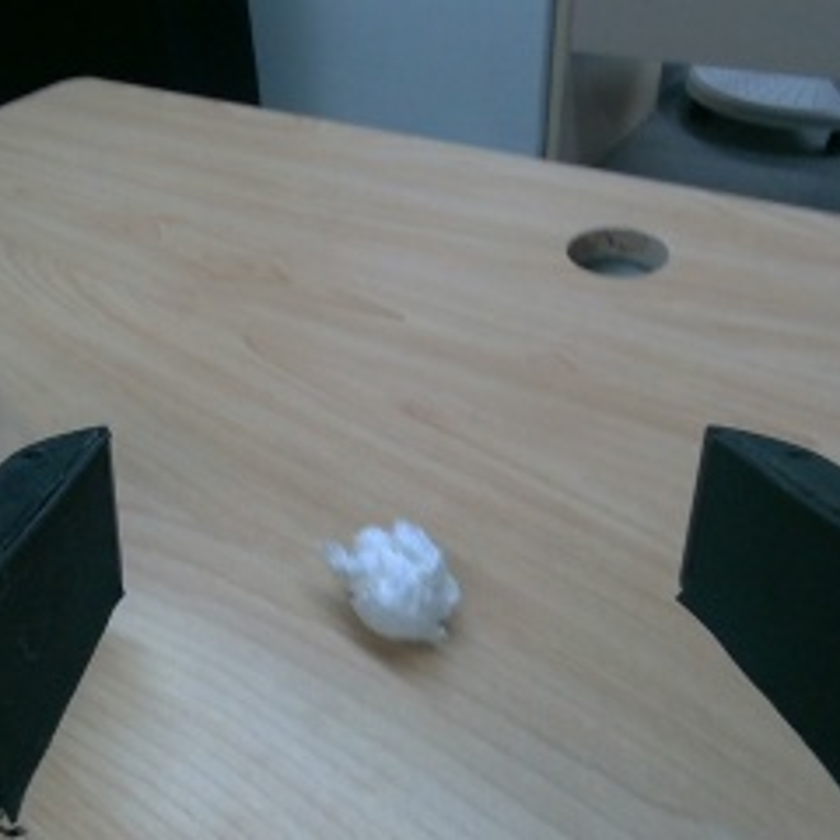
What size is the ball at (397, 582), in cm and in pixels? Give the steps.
Real size ≈ 3.9 cm
Edge pixels: (369, 525), (428, 643)
Size in pixels = √((428 - 369)² + (643 - 525)²) = 132 px
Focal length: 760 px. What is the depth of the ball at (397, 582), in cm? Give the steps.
Distance from the camera = focal length · real size / size in pixels = 760 · 3.9 / 132 = 22.5 cm
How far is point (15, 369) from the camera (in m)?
0.362
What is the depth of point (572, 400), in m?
0.305
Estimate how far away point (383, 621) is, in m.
0.218
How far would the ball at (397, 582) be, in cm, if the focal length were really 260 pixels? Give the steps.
Distance from the camera = focal length · real size / size in pixels = 260 · 3.9 / 132 = 7.7 cm
